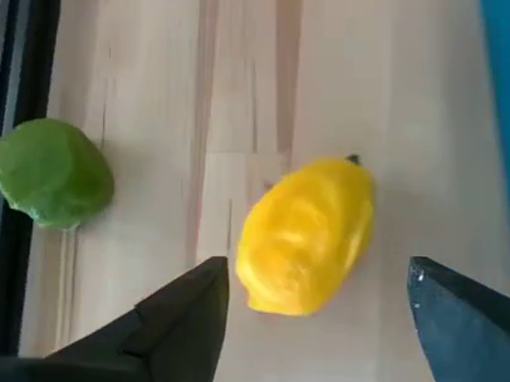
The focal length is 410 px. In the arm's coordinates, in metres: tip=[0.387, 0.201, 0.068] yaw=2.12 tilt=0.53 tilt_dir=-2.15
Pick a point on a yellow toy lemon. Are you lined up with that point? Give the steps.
Yellow toy lemon: at (307, 229)
Going straight down, the gripper lands at: (341, 272)
Offset right in the image ~ -0.011 m
Offset up in the image ~ 0.015 m
Image right, in the arm's axes = (cos(yaw), sin(yaw)) = (cos(2.12), sin(2.12)) = (-0.522, 0.853)
Image up, in the arm's axes = (-sin(yaw), cos(yaw)) = (-0.853, -0.522)
Move = offset right * image right + offset up * image up = -0.011 * (-0.522, 0.853) + 0.015 * (-0.853, -0.522) = (-0.007, -0.017) m
Target = tip + move = (0.387, 0.201) + (-0.007, -0.017) = (0.380, 0.184) m
Length of the move = sqrt((-0.007)**2 + (-0.017)**2) = 0.018 m
Lined up (within 0.02 m)? 0.018 < 0.02, so yes
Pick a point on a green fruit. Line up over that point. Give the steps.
Green fruit: at (48, 166)
Going straight down, the gripper lands at: (341, 272)
Offset right in the image ~ -0.125 m
Offset up in the image ~ 0.045 m
Image right, in the arm's axes = (cos(yaw), sin(yaw)) = (cos(2.12), sin(2.12)) = (-0.522, 0.853)
Image up, in the arm's axes = (-sin(yaw), cos(yaw)) = (-0.853, -0.522)
Move = offset right * image right + offset up * image up = -0.125 * (-0.522, 0.853) + 0.045 * (-0.853, -0.522) = (0.027, -0.130) m
Target = tip + move = (0.387, 0.201) + (0.027, -0.130) = (0.414, 0.071) m
Length of the move = sqrt(0.027**2 + (-0.130)**2) = 0.133 m
Lined up before moving (within 0.02 m)? 0.133 >= 0.02, so no
